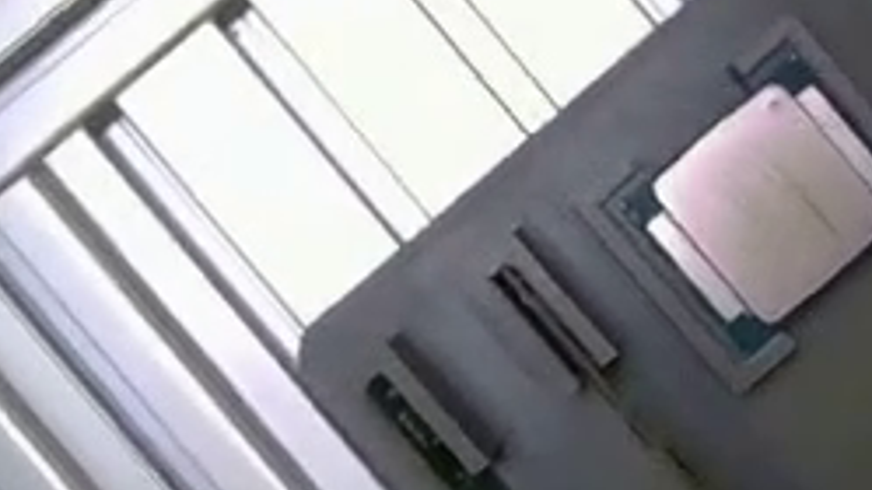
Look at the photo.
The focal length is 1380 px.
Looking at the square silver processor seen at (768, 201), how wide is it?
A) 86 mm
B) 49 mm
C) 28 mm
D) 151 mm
B

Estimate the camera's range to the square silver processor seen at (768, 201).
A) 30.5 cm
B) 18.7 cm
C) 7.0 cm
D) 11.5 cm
A

